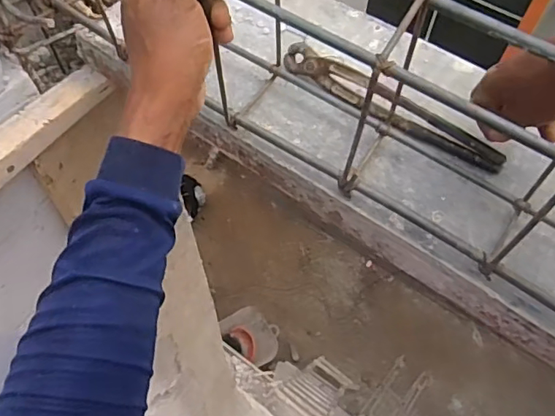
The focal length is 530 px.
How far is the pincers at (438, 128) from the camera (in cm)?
54.4
